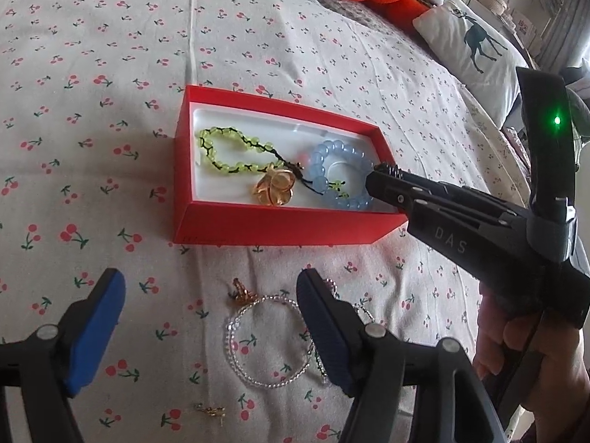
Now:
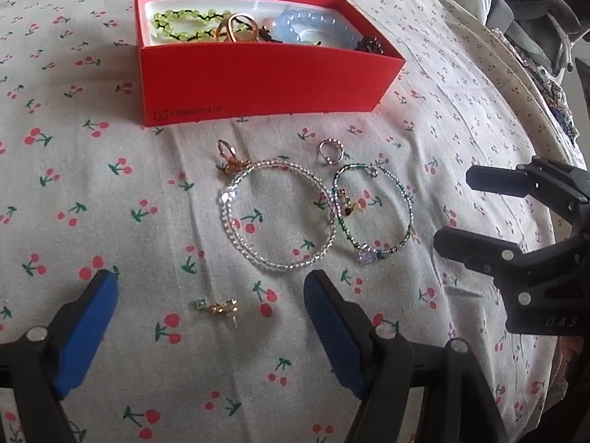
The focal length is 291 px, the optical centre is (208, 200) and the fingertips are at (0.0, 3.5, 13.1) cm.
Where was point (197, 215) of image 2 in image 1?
[207, 339]
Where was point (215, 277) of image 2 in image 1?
[213, 389]
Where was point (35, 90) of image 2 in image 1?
[71, 172]
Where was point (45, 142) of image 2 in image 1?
[81, 244]
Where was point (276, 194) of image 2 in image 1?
[272, 324]
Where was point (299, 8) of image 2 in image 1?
[335, 137]
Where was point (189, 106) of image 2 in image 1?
[216, 238]
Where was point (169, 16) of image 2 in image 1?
[213, 132]
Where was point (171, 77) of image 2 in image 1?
[209, 221]
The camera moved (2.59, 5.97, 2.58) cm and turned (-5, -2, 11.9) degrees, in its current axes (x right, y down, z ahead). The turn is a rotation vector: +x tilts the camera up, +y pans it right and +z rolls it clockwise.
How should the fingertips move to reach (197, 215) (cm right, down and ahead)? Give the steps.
Match in image 1: (207, 339)
Lens distortion: too large to triangulate
Depth ≈ 14.1 cm
Right of the camera = (x − centre x) × depth / focal length = (197 − 208) × 14.1 / 291 = -0.5 cm
Down from the camera = (y − centre y) × depth / focal length = (215 − 200) × 14.1 / 291 = 0.7 cm
Offset = (right, down, depth) − fingertips = (-0.5, 0.7, 14.1) − (0.0, 3.5, 13.1) = (-0.5, -2.8, 1.0) cm
Between the fingers? no
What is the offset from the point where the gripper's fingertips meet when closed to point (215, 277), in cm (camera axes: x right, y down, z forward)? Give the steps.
Match in image 1: (213, 389)
Lens distortion: too large to triangulate
Depth ≈ 12.7 cm
Right of the camera = (x − centre x) × depth / focal length = (215 − 208) × 12.7 / 291 = 0.3 cm
Down from the camera = (y − centre y) × depth / focal length = (277 − 200) × 12.7 / 291 = 3.4 cm
Offset = (right, down, depth) − fingertips = (0.3, 3.4, 12.7) − (0.0, 3.5, 13.1) = (0.3, -0.1, -0.4) cm
Between the fingers? yes
